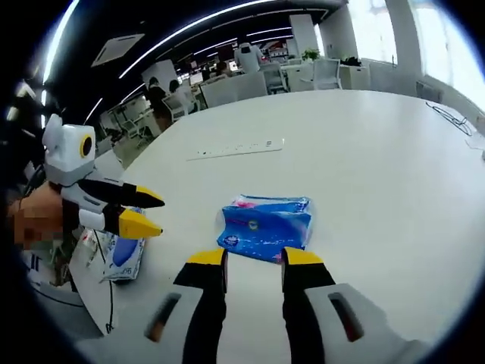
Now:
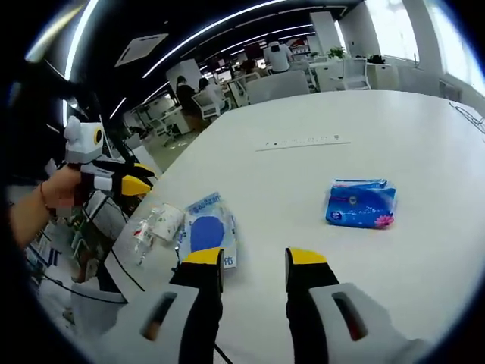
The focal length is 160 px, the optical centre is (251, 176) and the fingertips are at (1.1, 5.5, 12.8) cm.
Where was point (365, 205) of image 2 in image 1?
[269, 231]
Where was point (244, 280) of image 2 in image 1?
[143, 293]
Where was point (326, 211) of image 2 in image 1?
[221, 235]
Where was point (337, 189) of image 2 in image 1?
[230, 210]
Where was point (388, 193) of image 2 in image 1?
[301, 219]
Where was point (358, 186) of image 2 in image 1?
[266, 206]
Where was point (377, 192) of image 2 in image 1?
[286, 218]
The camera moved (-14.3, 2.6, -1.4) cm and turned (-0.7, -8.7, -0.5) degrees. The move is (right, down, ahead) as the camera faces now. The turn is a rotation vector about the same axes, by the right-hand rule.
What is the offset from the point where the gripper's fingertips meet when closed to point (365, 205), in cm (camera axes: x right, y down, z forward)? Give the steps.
Same point in image 1: (269, 231)
Lens distortion: too large to triangulate
Depth ≈ 22.7 cm
Right of the camera ≈ 20.2 cm
Down from the camera ≈ 5.1 cm
From the fingertips = (right, down, depth) − fingertips = (20.2, 5.1, 22.7) − (1.1, 5.5, 12.8) = (19.1, -0.4, 9.9) cm
Between the fingers? no
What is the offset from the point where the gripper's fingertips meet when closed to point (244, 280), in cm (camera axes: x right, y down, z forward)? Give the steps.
Same point in image 1: (143, 293)
Lens distortion: too large to triangulate
Depth ≈ 21.9 cm
Right of the camera ≈ -1.1 cm
Down from the camera ≈ 16.9 cm
From the fingertips = (right, down, depth) − fingertips = (-1.1, 16.9, 21.9) − (1.1, 5.5, 12.8) = (-2.2, 11.4, 9.1) cm
Between the fingers? no
